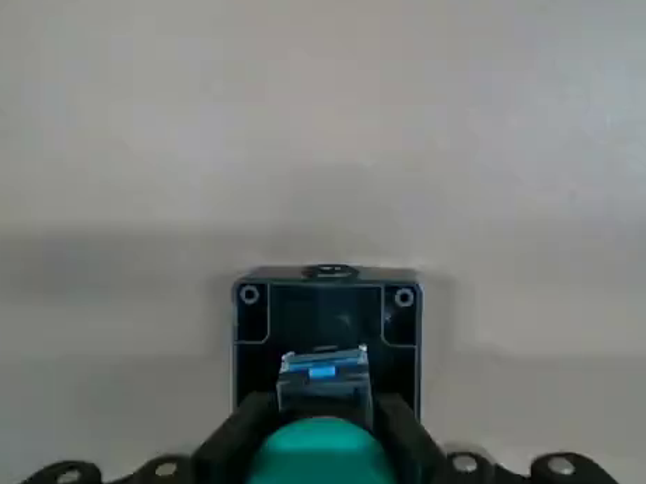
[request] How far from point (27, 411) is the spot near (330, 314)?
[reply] About 16cm, straight-line.
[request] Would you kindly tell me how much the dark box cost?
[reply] I'm afraid the photo can't tell me the price of the dark box.
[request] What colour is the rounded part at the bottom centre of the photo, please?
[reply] Teal green
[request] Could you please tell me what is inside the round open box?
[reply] The open box is actually rectangular rather than round, and a small part with a blue piece is seen in front of or inside it.
